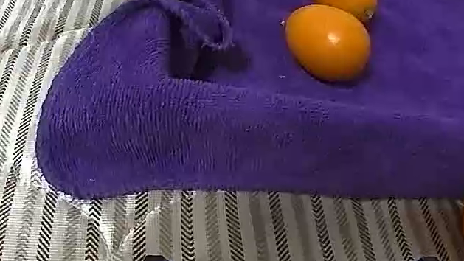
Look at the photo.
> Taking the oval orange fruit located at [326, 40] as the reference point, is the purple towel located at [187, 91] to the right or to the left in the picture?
Left
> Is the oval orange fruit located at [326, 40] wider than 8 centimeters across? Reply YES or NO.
NO
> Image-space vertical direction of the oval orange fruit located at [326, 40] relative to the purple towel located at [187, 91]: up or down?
Up
